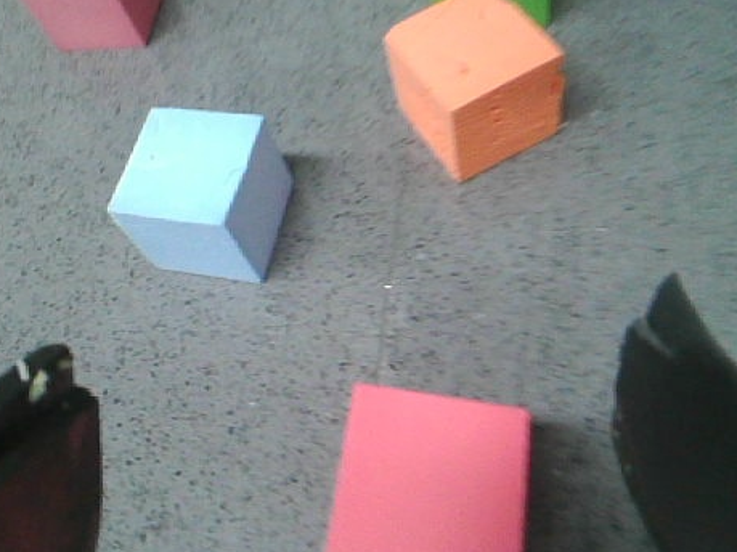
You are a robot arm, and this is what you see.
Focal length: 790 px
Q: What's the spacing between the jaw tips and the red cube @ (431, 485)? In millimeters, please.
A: 167mm.
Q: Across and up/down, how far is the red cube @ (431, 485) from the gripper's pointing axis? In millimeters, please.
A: Right: 29mm, then down: 117mm.
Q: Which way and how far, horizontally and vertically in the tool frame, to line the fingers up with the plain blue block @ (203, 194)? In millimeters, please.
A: Left: 63mm, then down: 59mm.
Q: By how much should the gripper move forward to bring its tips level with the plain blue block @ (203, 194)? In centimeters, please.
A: 23.0cm.
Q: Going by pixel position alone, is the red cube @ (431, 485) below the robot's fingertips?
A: Yes.
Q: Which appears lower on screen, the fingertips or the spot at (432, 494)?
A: The spot at (432, 494).
